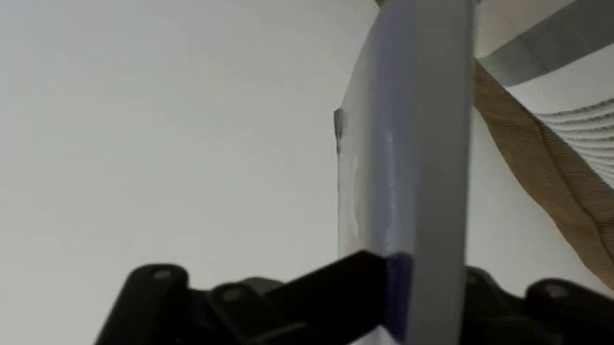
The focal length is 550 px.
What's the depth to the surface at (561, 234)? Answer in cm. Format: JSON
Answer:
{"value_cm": 73.5}
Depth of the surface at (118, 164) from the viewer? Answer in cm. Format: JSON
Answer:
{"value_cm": 64.8}
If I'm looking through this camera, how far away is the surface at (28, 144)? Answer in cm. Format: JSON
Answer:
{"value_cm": 62.4}
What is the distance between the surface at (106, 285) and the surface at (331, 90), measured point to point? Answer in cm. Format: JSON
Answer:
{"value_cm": 36.8}
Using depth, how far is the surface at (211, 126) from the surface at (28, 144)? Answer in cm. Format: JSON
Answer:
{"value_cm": 21.2}
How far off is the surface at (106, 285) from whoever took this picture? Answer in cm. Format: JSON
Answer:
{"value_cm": 66.3}
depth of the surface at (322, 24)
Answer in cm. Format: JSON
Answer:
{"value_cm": 66.7}
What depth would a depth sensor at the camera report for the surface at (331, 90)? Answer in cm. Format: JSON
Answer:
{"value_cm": 68.1}
